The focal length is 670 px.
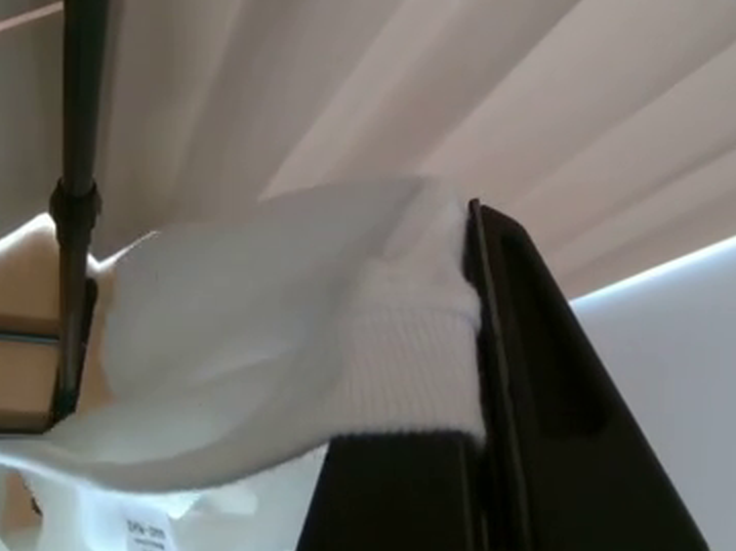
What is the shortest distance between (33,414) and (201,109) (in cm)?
65.2

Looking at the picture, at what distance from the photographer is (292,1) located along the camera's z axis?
65.4cm

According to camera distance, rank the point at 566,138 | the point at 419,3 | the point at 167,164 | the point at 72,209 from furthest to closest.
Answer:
the point at 167,164 > the point at 566,138 > the point at 419,3 > the point at 72,209

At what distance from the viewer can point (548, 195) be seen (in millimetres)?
1006

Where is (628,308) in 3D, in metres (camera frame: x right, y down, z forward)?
(0.542, 0.068, 1.362)

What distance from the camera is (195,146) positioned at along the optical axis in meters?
0.993

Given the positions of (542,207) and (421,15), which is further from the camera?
(542,207)

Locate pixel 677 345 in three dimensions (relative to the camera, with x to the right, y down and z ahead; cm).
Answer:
(58.6, 13.2, 123.3)

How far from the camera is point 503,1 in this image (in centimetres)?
61.2

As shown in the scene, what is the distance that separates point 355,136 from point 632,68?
345 mm

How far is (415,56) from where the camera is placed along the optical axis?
698mm

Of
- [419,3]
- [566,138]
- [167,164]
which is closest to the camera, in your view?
[419,3]

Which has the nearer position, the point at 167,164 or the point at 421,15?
the point at 421,15

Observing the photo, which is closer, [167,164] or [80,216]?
[80,216]

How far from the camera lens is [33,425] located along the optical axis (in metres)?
1.190

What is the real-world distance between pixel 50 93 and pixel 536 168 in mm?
658

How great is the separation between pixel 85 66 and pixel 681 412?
1191 millimetres

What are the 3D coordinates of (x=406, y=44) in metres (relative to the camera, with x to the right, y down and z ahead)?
(0.040, -0.237, 0.677)

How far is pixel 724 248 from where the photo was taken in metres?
1.154

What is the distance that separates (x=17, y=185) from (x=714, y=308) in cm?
120.1

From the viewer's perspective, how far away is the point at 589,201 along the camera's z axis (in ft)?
3.382

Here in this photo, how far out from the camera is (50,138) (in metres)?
1.003

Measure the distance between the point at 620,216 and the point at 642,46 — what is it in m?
0.466
